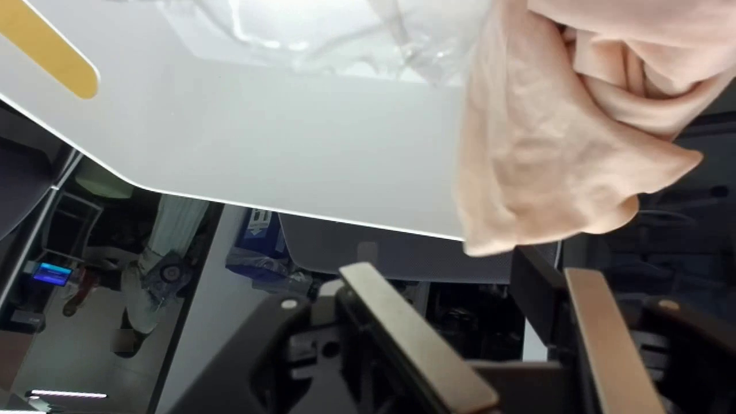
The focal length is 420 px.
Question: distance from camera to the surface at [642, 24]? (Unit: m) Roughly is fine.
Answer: 0.14 m

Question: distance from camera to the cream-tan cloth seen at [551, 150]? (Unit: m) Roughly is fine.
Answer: 0.20 m

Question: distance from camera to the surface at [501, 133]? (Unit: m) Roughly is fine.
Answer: 0.21 m

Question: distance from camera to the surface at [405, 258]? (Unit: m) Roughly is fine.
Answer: 0.65 m

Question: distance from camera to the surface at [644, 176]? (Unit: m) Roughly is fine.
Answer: 0.18 m

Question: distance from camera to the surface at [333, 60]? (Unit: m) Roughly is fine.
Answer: 0.43 m

